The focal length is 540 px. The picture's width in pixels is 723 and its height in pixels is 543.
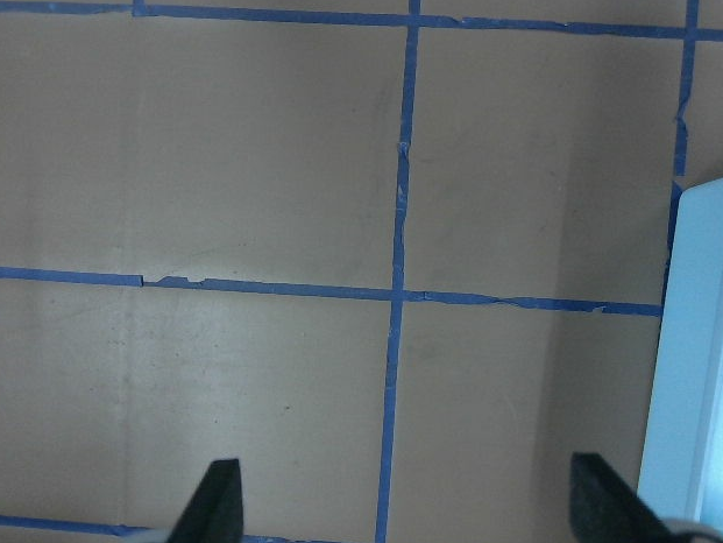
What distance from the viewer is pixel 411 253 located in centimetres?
48.3

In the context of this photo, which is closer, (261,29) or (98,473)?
(261,29)

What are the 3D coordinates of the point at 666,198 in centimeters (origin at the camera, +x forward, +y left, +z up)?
(47.1, -26.6, 6.3)

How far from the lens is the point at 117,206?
0.49 meters

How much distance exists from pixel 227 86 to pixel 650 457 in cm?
49.1

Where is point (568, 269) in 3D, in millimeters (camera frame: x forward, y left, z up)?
(478, -183, 2)

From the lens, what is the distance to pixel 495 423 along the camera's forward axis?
49.1cm

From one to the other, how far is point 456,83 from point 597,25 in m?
0.13

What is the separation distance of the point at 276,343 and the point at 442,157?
0.22m

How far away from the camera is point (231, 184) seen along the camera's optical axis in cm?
48.4

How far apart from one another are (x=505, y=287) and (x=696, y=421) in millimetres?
175

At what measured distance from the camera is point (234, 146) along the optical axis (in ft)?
1.58

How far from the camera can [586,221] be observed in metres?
0.47

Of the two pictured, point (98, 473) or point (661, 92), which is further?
point (98, 473)

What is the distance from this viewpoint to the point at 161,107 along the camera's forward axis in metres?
0.48

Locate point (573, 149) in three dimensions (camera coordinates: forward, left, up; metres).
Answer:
(0.471, -0.184, 0.106)

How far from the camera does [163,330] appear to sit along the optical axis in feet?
1.63

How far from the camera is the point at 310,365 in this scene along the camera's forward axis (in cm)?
49.4

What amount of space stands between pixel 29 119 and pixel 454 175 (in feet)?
1.26

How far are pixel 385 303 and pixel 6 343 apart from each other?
1.167 feet
